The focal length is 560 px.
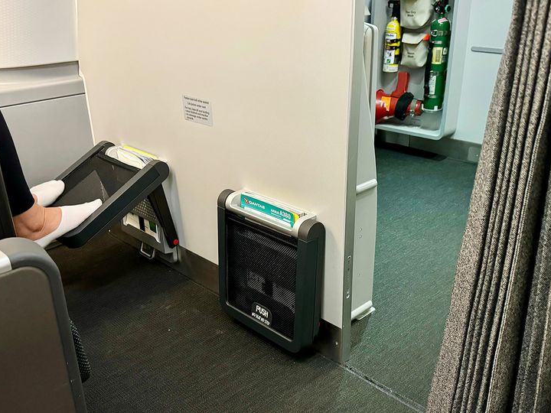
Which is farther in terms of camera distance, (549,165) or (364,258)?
(364,258)

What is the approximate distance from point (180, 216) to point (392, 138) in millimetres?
1897

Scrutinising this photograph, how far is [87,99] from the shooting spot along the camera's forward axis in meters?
2.18

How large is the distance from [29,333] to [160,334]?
2.90 feet

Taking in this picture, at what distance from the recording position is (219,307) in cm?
182

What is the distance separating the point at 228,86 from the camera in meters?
1.56

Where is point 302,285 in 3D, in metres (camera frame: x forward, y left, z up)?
(1.45, -0.07, -0.21)

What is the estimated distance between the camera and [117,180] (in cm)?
189

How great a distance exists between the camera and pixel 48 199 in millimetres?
1862

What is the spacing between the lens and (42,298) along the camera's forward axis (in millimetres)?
834

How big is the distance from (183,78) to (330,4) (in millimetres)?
613

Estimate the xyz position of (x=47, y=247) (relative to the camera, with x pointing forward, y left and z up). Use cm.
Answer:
(220, 93, -17)

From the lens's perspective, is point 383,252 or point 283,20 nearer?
point 283,20

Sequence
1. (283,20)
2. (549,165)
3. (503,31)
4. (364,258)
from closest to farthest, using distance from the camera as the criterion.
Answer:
1. (549,165)
2. (283,20)
3. (364,258)
4. (503,31)

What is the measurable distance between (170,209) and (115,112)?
1.43ft

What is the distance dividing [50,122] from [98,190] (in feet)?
1.41

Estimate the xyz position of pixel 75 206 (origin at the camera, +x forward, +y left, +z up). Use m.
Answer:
(1.76, 0.65, 0.00)

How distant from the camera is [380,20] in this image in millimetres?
3098

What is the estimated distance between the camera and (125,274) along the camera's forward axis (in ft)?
6.70

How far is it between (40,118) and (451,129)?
209 centimetres

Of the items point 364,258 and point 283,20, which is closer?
point 283,20

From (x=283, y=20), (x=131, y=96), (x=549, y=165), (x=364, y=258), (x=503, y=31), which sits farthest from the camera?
(x=503, y=31)

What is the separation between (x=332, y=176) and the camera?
54.3 inches
